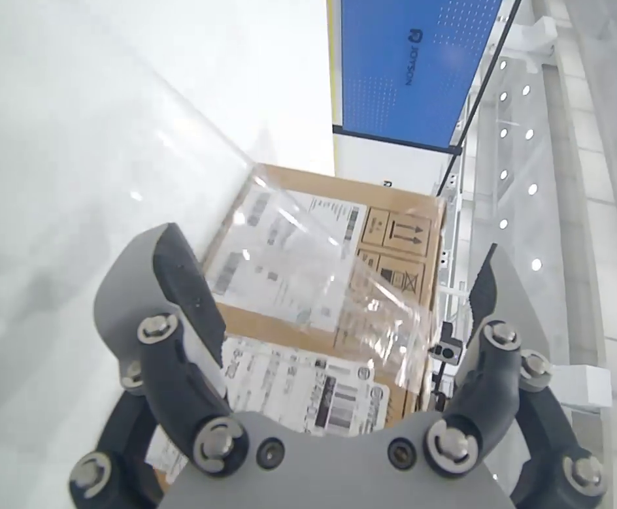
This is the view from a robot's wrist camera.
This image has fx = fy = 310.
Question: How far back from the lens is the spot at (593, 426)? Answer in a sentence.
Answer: The depth of the spot at (593, 426) is 430 centimetres.

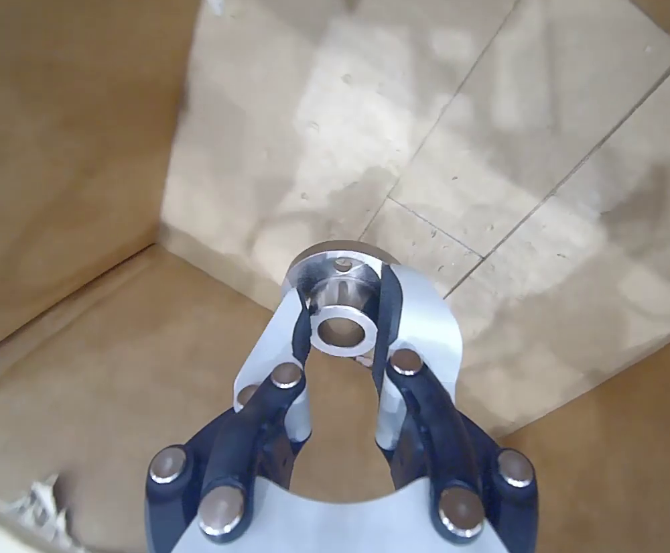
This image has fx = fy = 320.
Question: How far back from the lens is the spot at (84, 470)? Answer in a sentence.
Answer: The depth of the spot at (84, 470) is 13 centimetres.

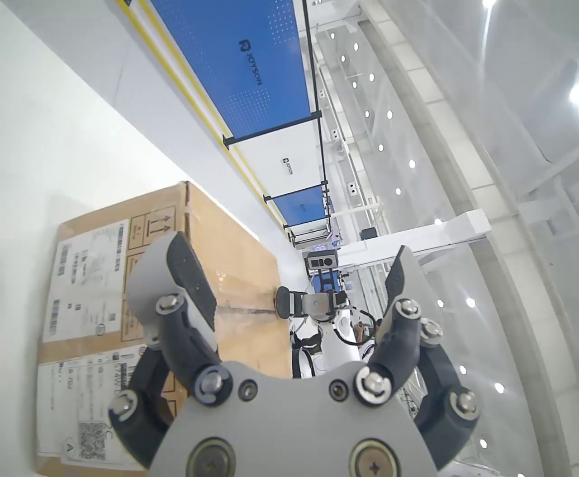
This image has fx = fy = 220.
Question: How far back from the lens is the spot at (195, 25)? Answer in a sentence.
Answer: The depth of the spot at (195, 25) is 146 centimetres.

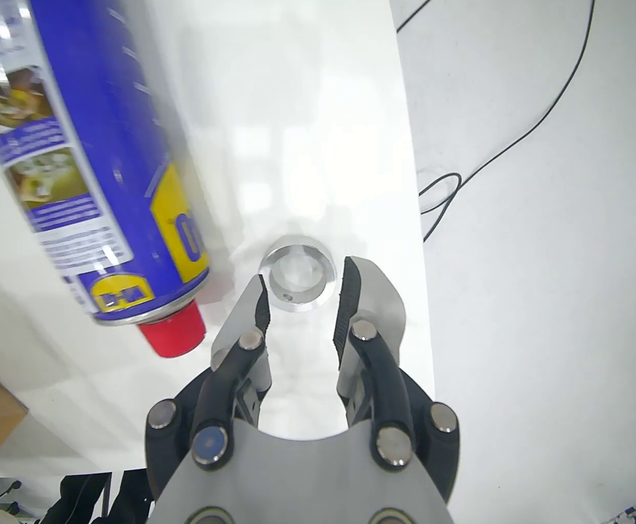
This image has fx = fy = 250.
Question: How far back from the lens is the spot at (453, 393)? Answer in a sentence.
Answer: The depth of the spot at (453, 393) is 108 centimetres.

